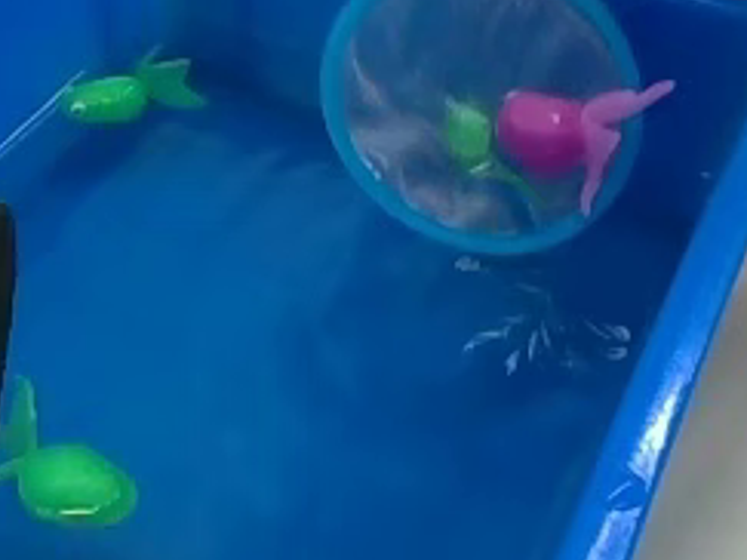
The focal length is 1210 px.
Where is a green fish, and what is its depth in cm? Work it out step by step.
Pixel: (66, 484)
Edge pixels: (22, 504), (78, 443)
Apparent size = √((78 - 22)² + (504 - 443)²) = 83 px
Real size ≈ 1.7 cm
Distance from the camera = focal length · real size / apparent size = 1210 · 1.7 / 83 = 24.8 cm
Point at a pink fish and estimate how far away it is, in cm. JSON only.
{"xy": [551, 133], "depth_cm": 28.8}
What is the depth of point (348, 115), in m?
0.295
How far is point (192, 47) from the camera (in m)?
0.365
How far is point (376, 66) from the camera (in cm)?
29.7
